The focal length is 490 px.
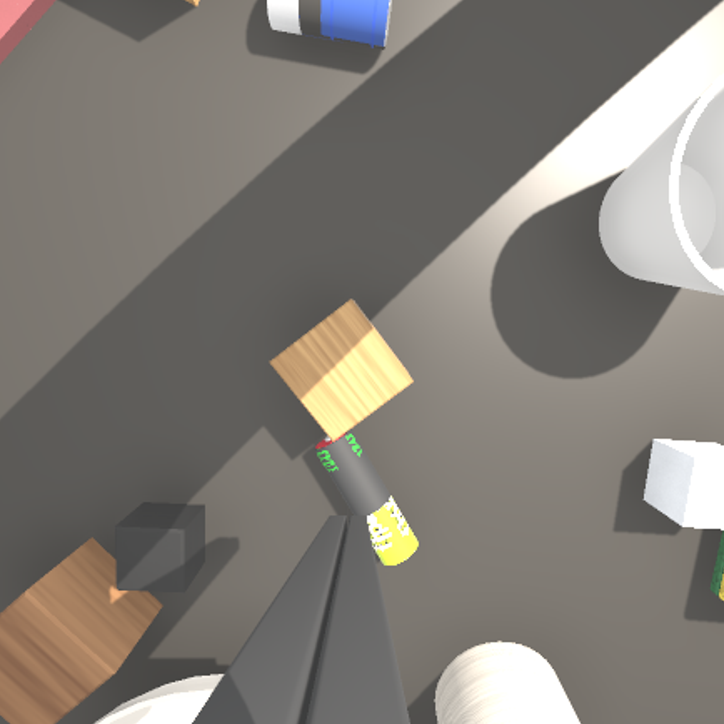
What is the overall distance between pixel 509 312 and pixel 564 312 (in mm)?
28

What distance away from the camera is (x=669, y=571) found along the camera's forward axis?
10.11 inches

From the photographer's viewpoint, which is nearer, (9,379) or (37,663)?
(37,663)

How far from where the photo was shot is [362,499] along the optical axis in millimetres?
234

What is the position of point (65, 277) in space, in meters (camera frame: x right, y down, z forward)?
(-0.143, -0.040, 0.248)

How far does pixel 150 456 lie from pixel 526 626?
0.22m

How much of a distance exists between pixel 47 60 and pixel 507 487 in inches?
11.80

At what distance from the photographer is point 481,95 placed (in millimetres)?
236

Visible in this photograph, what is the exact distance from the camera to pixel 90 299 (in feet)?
0.82

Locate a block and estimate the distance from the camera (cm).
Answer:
(342, 371), 20.6 cm

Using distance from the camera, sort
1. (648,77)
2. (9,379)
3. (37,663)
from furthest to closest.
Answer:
(9,379) → (648,77) → (37,663)

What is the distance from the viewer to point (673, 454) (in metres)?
0.23

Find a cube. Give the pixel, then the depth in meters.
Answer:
(160,548), 0.227 meters

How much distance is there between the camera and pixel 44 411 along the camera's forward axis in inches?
10.03

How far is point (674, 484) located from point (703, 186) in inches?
5.65

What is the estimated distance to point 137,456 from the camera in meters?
0.26

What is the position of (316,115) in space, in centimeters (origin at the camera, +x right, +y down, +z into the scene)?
(-2.1, -11.4, 23.8)

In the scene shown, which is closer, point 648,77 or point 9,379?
point 648,77

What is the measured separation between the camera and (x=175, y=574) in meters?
0.23

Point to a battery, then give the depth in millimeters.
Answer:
[367, 497], 234 millimeters
